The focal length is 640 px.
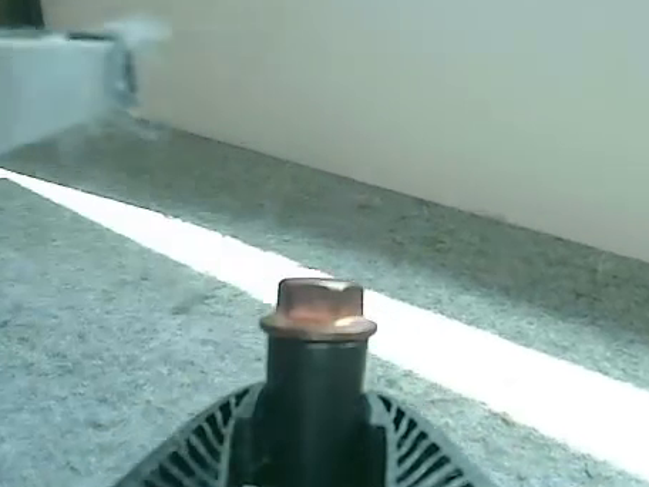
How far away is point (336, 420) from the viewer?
11.3cm

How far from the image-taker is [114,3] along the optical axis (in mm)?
641

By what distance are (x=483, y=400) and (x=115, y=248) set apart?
26.1 cm

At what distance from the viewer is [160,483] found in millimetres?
93

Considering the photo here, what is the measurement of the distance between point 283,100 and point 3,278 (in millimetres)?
273

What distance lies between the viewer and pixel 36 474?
10.44 inches

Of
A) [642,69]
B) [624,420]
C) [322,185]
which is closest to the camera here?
[624,420]

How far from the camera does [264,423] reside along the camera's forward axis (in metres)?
0.116

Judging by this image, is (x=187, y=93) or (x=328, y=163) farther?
(x=187, y=93)

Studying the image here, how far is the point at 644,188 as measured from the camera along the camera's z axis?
0.421 metres

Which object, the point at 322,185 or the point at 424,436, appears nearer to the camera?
the point at 424,436

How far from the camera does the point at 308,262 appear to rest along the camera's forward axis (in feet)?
1.391

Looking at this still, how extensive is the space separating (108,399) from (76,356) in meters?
0.041

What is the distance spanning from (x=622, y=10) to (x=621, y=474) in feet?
0.902

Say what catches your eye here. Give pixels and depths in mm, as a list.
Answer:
- copper-coloured hex-headed metal bolt (318, 306): 114 mm

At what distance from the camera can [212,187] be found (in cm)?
52.8

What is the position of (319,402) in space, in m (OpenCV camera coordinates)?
(-0.001, 0.028, 0.112)

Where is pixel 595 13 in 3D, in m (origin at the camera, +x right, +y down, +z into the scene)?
(0.168, -0.142, 0.401)
